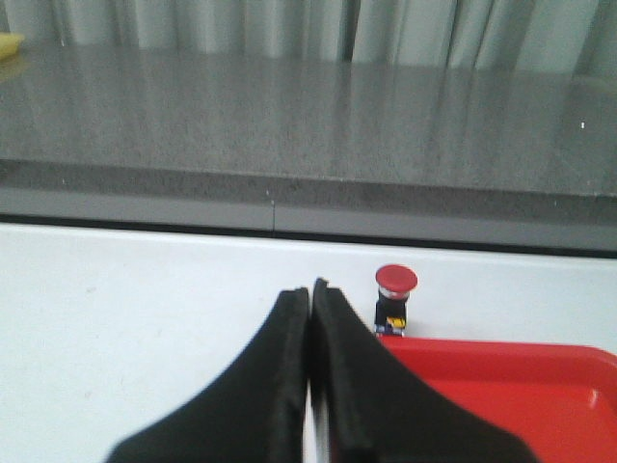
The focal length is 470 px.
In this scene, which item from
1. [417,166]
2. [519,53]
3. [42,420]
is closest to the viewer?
[42,420]

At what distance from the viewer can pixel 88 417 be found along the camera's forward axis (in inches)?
15.21

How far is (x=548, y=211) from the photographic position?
57.0 cm

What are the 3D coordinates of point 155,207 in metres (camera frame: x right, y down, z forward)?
(-0.194, -0.003, 0.599)

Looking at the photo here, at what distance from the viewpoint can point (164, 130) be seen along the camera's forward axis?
2.171ft

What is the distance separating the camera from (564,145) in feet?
2.222

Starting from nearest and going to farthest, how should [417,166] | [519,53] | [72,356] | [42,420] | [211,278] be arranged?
[42,420] → [72,356] → [211,278] → [417,166] → [519,53]

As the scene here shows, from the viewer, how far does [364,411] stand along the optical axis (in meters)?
0.067

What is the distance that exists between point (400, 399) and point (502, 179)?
556 millimetres

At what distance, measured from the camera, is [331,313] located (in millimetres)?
105

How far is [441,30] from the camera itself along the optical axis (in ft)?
3.188

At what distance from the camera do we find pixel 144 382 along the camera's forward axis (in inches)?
16.43

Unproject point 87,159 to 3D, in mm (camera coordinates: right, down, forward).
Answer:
(-267, -61, 572)

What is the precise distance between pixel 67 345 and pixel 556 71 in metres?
1.029

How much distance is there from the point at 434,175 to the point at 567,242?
197 millimetres

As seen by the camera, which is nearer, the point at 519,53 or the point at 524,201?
the point at 524,201

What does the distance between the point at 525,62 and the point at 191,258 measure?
84.8cm

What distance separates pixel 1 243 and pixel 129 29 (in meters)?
0.654

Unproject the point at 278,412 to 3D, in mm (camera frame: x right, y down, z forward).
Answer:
(-4, 29, 68)

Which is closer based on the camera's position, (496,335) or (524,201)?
(496,335)

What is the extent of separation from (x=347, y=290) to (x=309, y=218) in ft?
0.372

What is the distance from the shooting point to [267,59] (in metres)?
1.032

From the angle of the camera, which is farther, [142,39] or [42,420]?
[142,39]
